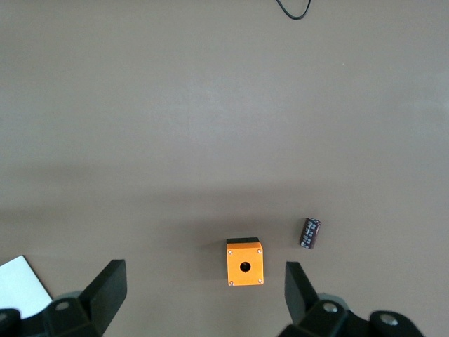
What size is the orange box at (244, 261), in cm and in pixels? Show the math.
True span ≈ 9.5 cm
Endpoints: (244, 238), (245, 285)
Apparent span = √((245 - 244)² + (285 - 238)²) = 47 px
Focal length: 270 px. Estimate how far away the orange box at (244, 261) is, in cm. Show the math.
Distance = focal length × true span / apparent span = 270 × 9.5 / 47 = 54.6 cm
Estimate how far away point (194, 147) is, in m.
0.584
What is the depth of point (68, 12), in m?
0.553
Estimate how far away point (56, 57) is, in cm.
56.1
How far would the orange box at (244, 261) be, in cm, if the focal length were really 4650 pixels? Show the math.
Distance = focal length × true span / apparent span = 4650 × 9.5 / 47 = 939.9 cm
